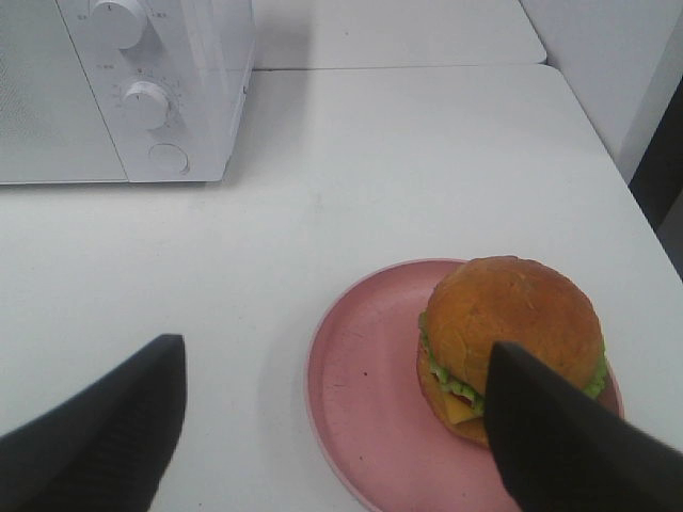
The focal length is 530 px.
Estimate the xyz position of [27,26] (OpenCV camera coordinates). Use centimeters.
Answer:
(-22.3, -14.8, 38.2)

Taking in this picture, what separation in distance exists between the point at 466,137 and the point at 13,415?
1.476 ft

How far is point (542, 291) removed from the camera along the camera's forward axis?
0.27 meters

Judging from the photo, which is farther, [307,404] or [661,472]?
[307,404]

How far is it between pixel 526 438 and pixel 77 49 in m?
0.41

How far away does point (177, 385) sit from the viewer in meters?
0.11

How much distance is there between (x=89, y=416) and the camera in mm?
80

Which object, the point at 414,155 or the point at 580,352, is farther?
the point at 414,155

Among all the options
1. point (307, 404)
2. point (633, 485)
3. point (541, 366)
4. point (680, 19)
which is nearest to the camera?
point (633, 485)

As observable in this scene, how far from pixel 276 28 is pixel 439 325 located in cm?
56.1

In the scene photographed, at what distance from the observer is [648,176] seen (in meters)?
0.53

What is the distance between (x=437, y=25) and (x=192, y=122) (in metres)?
0.41

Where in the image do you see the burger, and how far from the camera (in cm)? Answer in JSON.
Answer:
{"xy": [510, 320], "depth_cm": 26.2}

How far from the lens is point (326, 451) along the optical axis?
0.31 m

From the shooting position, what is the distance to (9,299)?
1.378ft

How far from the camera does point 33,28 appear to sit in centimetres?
38.4

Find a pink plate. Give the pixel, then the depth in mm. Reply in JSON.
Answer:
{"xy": [363, 395], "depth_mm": 348}

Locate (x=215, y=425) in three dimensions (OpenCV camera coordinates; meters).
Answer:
(-0.081, 0.122, 0.344)

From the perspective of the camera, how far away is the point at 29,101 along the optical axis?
16.81 inches
